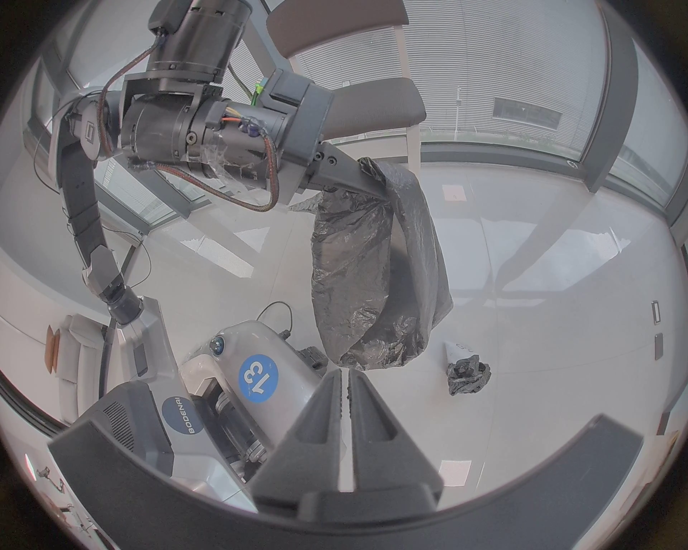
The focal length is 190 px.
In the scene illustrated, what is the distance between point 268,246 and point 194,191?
1.20 m

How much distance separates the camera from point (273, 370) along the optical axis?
328 mm

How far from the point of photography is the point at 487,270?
502mm

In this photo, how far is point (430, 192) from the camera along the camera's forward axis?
684mm

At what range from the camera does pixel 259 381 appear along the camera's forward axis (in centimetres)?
32.0

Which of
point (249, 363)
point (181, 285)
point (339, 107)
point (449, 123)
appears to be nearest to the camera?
point (339, 107)

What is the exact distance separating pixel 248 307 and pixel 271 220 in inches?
18.28

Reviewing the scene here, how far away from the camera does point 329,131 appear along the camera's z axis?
11.46 inches

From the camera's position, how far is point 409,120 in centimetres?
24.2

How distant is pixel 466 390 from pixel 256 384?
17.42 inches

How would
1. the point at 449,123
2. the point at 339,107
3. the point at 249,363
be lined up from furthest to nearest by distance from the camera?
the point at 449,123
the point at 249,363
the point at 339,107

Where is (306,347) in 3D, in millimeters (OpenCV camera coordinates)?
(-122, 237, 587)

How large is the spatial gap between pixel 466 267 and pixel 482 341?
0.24m

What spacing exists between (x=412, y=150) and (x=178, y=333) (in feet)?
4.45

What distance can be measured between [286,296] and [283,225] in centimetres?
37.5

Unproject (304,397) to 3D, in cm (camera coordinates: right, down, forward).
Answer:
(-7.0, 22.2, 29.7)

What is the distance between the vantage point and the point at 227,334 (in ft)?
1.28

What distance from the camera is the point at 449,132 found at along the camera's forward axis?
658 mm

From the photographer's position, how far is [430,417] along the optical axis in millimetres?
403

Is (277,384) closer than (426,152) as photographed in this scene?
Yes

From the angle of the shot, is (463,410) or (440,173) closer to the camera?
(463,410)

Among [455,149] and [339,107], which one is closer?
[339,107]

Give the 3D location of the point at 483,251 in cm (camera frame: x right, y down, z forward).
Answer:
(47.5, -8.1, 52.9)
